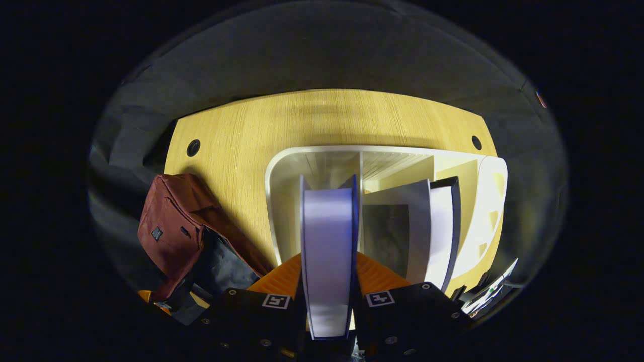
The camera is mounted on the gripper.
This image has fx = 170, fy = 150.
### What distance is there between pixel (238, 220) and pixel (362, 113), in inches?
approx. 15.5 in

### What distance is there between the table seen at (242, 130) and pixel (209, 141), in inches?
approx. 4.1 in

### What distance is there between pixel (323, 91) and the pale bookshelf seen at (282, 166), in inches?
approx. 12.1 in

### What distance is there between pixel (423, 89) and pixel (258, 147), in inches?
approx. 16.7 in

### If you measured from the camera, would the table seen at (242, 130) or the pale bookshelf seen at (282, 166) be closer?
the pale bookshelf

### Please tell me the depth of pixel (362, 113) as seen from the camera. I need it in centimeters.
approx. 33.8 cm

